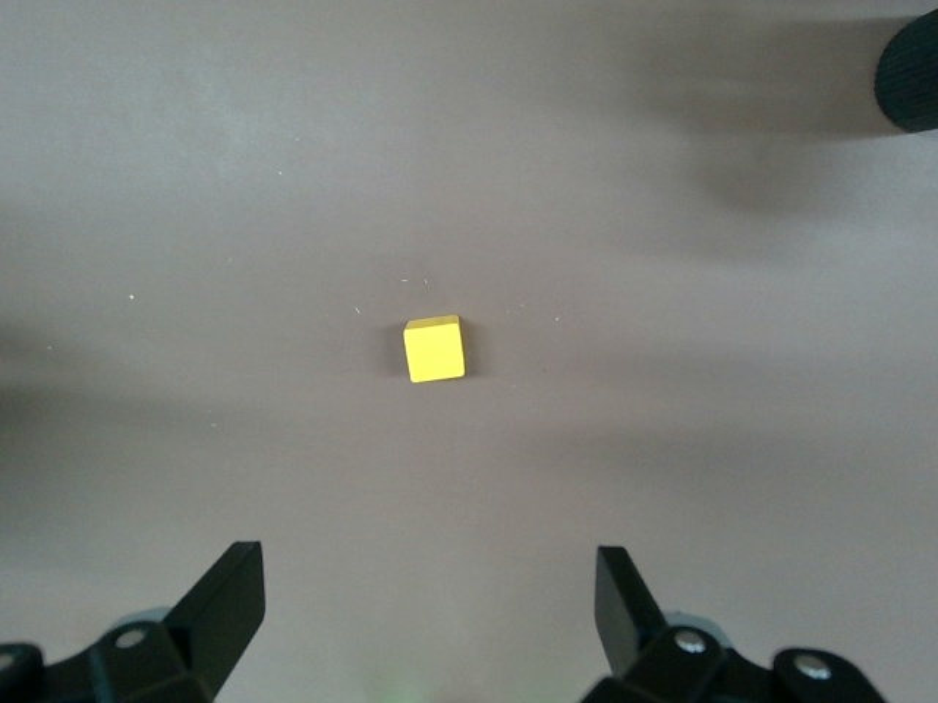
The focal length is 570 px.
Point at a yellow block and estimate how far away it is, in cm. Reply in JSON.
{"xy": [431, 337], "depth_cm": 50.5}
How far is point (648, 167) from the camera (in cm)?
51.8
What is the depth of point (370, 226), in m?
0.532
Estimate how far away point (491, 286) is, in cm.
54.5
